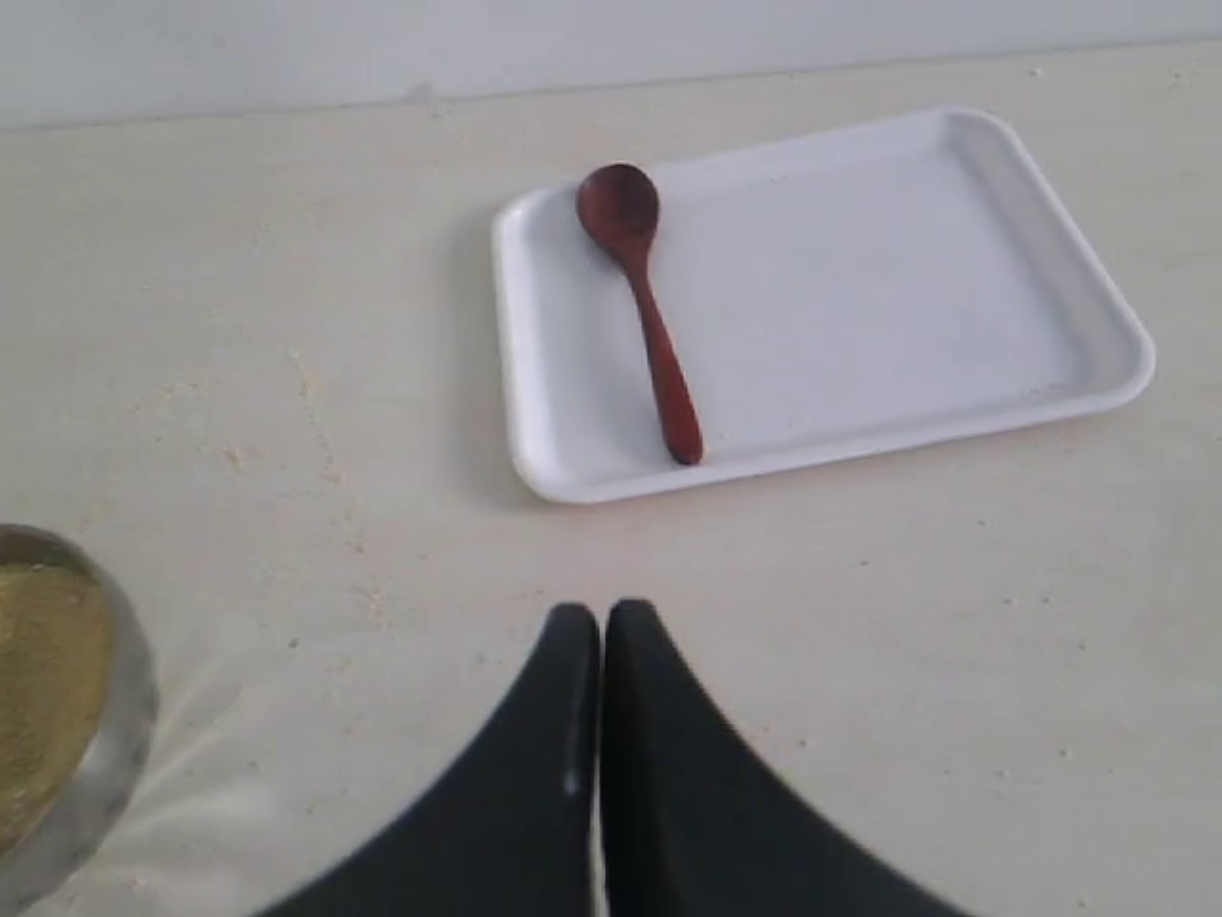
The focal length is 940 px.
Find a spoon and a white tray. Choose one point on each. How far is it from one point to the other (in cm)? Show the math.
Spoon: pixel (617, 199), depth: about 47.1 cm
White tray: pixel (875, 287), depth: about 42.9 cm
Gap in the image plane: about 12.7 cm
Depth gap = 47.1 - 42.9 = 4.2 cm
Distance = sqrt(gap in the image plane^2 + depth gap^2) = sqrt(12.7^2 + 4.2^2) = 13.4 cm
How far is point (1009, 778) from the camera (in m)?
0.303
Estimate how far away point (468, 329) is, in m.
0.454
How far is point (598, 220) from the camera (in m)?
0.466
